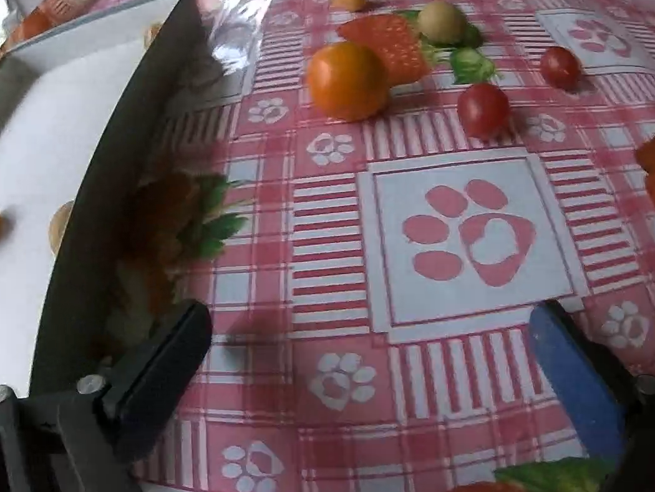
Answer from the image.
Operator: In a pixel editor, which arrow, right or left, would you hold to drag a marker placed on the orange fruit seen at (346, 75) over to the red tomato seen at (485, 109)? Answer in JSON.
Robot: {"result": "right"}
Operator: Someone told to hand over the left one of the red tomato seen at (485, 109) and the orange fruit seen at (346, 75), as seen in this photo, gives the red tomato seen at (485, 109). Was that wrong? Answer in JSON.
Robot: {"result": "yes"}
Operator: Suppose the photo fades out column by column, beginning on the left. Is the tray seen at (62, 121) gone before the middle of the picture? Answer in JSON.
Robot: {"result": "yes"}
